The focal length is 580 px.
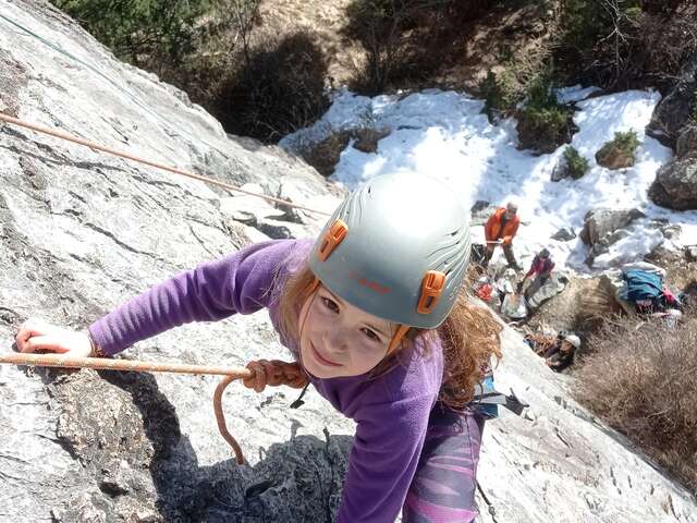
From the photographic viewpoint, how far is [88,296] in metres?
1.81

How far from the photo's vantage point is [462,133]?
11578 millimetres

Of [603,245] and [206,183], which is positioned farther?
[603,245]

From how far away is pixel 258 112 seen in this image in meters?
12.4

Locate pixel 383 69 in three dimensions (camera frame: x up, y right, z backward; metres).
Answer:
(4.37, 0.81, -13.15)

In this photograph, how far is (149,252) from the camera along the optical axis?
2.27m

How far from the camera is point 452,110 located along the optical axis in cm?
1211

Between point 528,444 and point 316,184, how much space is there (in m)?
4.61

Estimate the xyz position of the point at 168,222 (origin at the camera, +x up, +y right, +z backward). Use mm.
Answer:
(169, -788, -2527)

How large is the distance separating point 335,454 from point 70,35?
4.29 metres

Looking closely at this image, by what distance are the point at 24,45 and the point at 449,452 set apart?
299 centimetres

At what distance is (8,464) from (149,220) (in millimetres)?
1289

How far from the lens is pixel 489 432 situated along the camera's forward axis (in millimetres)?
2734

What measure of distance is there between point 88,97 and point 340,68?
1111cm

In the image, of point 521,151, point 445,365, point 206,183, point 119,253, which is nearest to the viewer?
point 445,365

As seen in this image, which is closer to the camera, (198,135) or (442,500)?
(442,500)

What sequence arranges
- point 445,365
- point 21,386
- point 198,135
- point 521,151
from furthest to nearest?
point 521,151, point 198,135, point 445,365, point 21,386

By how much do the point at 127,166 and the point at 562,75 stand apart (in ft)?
36.6

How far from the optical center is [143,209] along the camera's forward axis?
8.04 ft

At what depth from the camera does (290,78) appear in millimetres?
12602

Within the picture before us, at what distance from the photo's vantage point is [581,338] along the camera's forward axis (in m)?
7.84

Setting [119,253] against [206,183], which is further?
[206,183]

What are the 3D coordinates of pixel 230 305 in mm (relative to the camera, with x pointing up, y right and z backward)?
(-130, -347, -1698)
